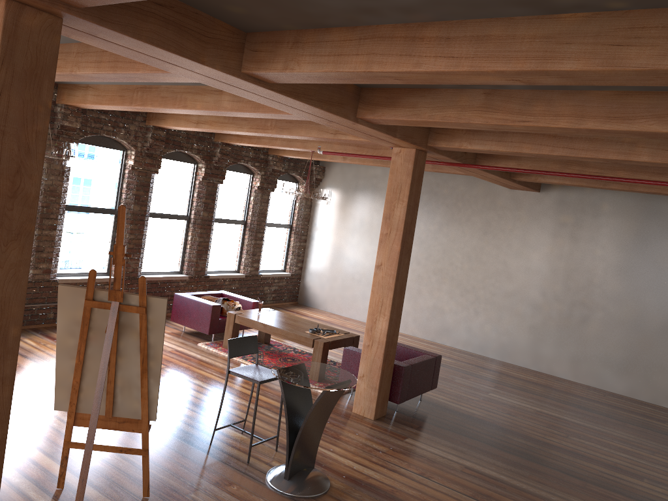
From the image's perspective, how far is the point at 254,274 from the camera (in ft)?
38.4

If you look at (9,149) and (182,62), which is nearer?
(9,149)

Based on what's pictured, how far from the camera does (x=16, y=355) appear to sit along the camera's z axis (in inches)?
120

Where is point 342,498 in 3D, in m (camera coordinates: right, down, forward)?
(0.07, 2.22, 4.67)

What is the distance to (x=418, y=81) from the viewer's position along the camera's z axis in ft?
11.1

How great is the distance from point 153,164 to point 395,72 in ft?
22.5

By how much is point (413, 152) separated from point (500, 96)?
2.06m

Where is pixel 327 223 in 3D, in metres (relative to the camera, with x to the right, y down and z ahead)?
(-0.14, -0.01, 12.70)

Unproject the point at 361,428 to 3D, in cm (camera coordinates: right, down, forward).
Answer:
(30, 220, 620)

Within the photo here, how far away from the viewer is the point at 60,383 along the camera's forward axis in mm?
3944

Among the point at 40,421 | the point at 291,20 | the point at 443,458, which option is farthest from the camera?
the point at 443,458

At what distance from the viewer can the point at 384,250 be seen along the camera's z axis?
6534 mm

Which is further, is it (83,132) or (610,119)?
(83,132)

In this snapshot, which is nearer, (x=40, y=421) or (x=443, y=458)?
(x=40, y=421)

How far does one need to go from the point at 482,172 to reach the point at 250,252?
5.29 metres

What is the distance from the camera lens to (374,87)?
4.98 meters

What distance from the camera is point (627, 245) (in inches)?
368

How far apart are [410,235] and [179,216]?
16.6 ft

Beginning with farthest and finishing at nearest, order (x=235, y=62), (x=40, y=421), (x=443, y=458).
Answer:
(x=443, y=458) → (x=40, y=421) → (x=235, y=62)

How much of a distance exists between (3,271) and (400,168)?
4387 mm

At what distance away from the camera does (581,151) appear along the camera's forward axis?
5415 mm

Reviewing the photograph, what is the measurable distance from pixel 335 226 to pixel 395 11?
9619mm

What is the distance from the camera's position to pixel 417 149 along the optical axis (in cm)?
641
